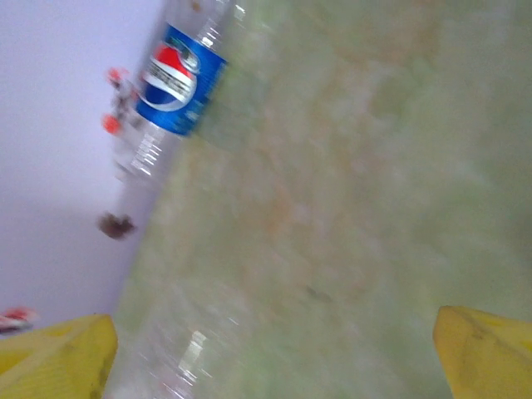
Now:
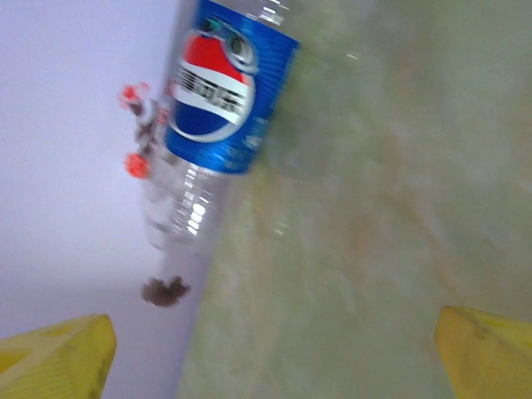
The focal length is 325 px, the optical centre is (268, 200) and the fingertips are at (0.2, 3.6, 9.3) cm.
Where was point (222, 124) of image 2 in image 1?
[174, 101]
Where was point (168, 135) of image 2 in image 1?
[138, 104]
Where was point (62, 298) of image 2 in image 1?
[41, 212]
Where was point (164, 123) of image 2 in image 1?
[135, 98]
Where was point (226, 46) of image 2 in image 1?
[181, 54]
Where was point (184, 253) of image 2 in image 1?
[138, 188]
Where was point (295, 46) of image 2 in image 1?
[223, 62]
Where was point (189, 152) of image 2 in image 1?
[152, 116]
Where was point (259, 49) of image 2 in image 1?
[201, 60]
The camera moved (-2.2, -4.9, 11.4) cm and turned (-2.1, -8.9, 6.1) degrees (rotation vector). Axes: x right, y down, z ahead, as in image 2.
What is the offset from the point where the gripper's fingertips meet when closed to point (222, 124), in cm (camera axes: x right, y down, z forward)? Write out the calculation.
In image 1: (174, 101)
Lens distortion: small
Corrected for the turn = (174, 101) rotated by (2.1, 8.9, -6.1) degrees = (216, 99)
Parallax in y = 99 - 124 = -25 px
Pixels from centre = 99 - 200 = -101 px
Depth = (focal length * move down - pixels from centre * move ahead) / parallax = (325 * (-4.9) - (-101) * 11.4) / (-25) = (-1592.5 - (-1151.4)) / (-25) = -441.1 / (-25) = 17.6 cm
Right of the camera = (x - centre x) * depth / focal length = (222 - 268) * 17.6 / 325 = -2.5 cm
Down from the camera = (y - centre y) * depth / focal length = (124 - 200) * 17.6 / 325 = -4.1 cm
From the fingertips = (right, down, depth) - fingertips = (-2.5, -4.1, 17.6) - (0.2, 3.6, 9.3) = (-2.7, -7.7, 8.3) cm
Would closing now pinch that exact spot? no
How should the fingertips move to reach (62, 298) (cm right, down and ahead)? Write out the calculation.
In image 1: (41, 212)
Lens distortion: small
Corrected for the turn = (41, 212) rotated by (2.1, 8.9, -6.1) degrees = (111, 219)
Parallax in y = 219 - 298 = -79 px
Pixels from centre = 219 - 200 = 19 px
Depth = (focal length * move down - pixels from centre * move ahead) / parallax = (325 * (-4.9) - 19 * 11.4) / (-79) = (-1592.5 - 216.6) / (-79) = -1809.1 / (-79) = 22.9 cm
Right of the camera ≈ -14.7 cm
Down from the camera ≈ 7.1 cm
From the fingertips = (right, down, depth) - fingertips = (-14.7, 7.1, 22.9) - (0.2, 3.6, 9.3) = (-14.9, 3.5, 13.6) cm
Would closing now pinch that exact spot? no
